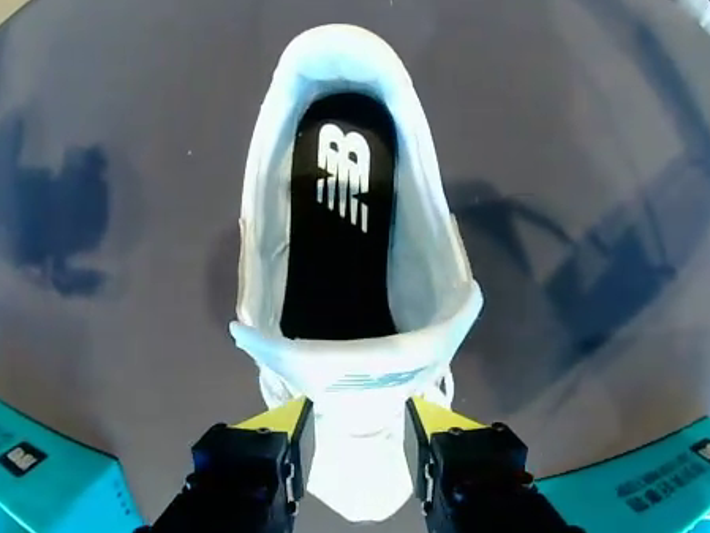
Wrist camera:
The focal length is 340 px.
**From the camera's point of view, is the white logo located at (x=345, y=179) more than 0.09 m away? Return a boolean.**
True

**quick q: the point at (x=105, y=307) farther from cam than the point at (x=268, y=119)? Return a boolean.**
True

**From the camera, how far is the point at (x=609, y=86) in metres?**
Approximately 0.215 m.

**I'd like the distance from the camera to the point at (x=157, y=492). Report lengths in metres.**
Approximately 0.237 m.

